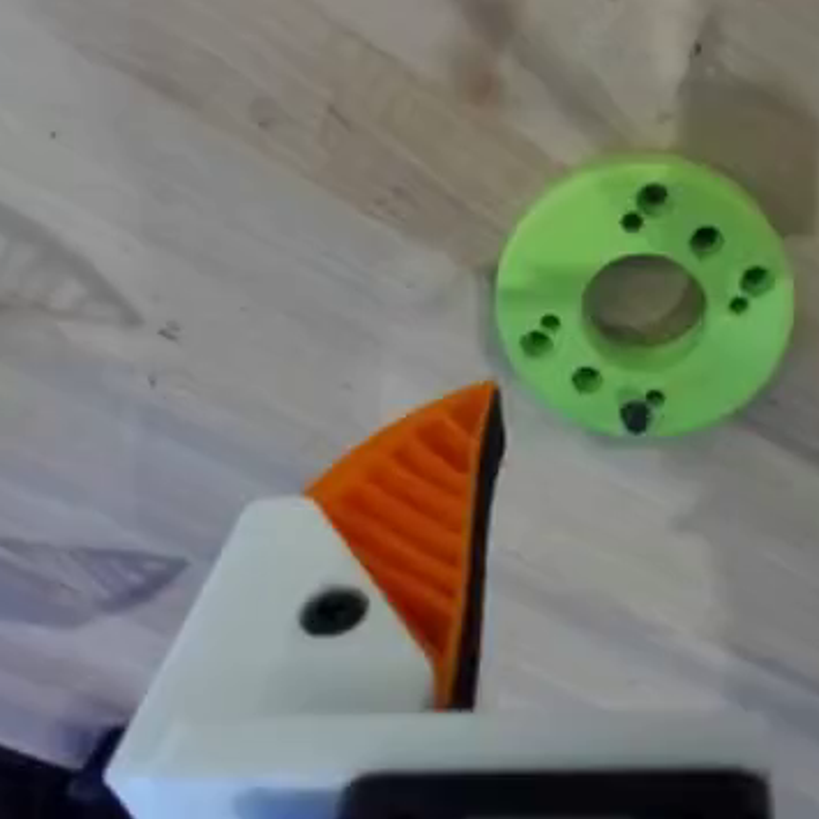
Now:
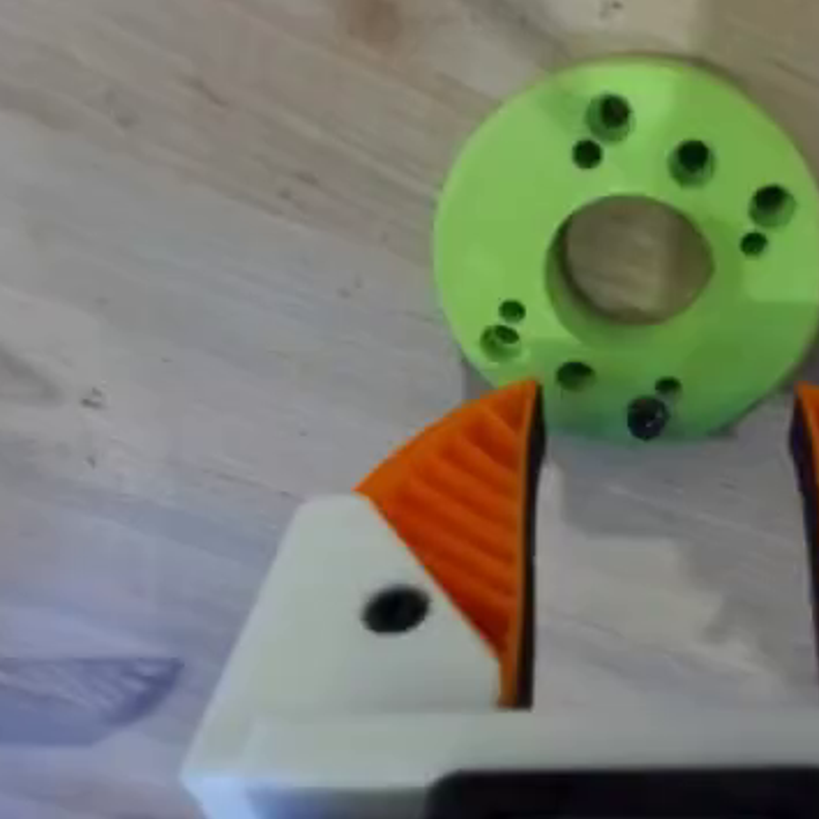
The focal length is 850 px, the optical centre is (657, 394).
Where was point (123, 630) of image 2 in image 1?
[137, 529]
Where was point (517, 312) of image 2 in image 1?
[554, 324]
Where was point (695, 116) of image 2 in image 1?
[713, 209]
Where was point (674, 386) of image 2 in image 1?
[660, 397]
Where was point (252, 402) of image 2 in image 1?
[308, 356]
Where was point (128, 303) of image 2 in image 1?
[224, 262]
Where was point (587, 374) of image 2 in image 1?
[595, 379]
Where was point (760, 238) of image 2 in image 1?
[744, 302]
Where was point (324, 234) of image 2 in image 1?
[404, 237]
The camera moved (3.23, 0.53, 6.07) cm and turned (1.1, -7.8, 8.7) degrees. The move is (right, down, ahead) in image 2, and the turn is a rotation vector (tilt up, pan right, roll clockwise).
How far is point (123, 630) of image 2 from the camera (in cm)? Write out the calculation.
Match in image 1: (137, 529)
Lens distortion: small
Without the rotation = (137, 529) rotated by (-1.1, 7.8, -8.7) degrees = (308, 600)
Parallax in x = 308 - 123 = 185 px
Pixels from centre = 308 - 657 = -349 px
Depth = (focal length · move right - pixels from centre · move ahead) / parallax = (850 · 3.23 - (-349) · 6.07) / 185 = (2745.5 - (-2118.43)) / 185 = 4863.93 / 185 = 26.3 cm
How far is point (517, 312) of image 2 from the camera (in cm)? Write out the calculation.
Match in image 1: (554, 324)
Lens distortion: small
Without the rotation = (554, 324) rotated by (-1.1, 7.8, -8.7) degrees = (662, 348)
Parallax in x = 662 - 517 = 145 px
Pixels from centre = 662 - 657 = 5 px
Depth = (focal length · move right - pixels from centre · move ahead) / parallax = (850 · 3.23 - 5 · 6.07) / 145 = (2745.5 - 30.35) / 145 = 2715.15 / 145 = 18.7 cm
